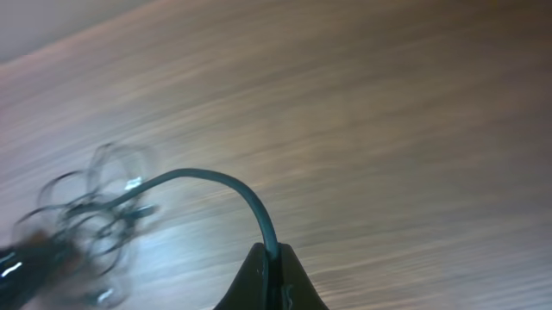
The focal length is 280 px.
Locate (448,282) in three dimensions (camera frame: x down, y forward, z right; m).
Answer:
(0.145, 0.314, 0.199)

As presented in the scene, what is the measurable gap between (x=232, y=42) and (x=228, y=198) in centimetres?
24.8

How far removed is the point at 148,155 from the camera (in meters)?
0.426

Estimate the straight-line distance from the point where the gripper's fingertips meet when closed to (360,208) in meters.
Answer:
0.281

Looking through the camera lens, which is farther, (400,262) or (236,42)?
(236,42)

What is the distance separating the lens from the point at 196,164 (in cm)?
40.7

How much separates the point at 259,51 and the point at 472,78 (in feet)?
0.977

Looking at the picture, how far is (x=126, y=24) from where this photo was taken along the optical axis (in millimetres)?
500

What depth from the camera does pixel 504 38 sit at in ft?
1.207

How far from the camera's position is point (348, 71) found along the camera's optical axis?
398 millimetres

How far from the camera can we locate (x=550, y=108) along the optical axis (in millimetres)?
337

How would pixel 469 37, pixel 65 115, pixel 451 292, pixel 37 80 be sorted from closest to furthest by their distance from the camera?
pixel 451 292 → pixel 469 37 → pixel 65 115 → pixel 37 80

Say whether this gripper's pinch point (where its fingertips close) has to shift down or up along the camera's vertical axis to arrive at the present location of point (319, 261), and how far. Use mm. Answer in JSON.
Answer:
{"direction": "down", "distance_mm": 98}

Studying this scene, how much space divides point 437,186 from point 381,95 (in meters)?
0.138

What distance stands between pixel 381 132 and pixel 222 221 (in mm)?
244

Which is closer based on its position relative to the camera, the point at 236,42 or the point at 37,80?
the point at 236,42

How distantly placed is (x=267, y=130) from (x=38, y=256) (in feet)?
1.186

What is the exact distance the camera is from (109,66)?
1.587ft

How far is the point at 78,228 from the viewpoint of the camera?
1.373 ft

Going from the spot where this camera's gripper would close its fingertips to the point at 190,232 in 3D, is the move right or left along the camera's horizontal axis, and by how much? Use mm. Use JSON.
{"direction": "left", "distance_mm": 114}

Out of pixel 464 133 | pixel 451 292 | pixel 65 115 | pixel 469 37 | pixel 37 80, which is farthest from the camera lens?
pixel 37 80

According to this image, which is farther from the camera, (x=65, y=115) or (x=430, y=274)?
(x=65, y=115)

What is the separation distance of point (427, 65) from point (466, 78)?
0.051 metres

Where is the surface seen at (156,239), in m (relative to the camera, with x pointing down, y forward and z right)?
(0.120, 0.391, -0.164)

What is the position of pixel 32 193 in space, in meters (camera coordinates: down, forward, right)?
(0.064, 0.450, -0.392)

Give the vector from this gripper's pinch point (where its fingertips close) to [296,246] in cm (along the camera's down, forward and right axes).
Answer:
(8.2, 26.0, 2.9)

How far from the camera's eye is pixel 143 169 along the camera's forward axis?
16.62 inches
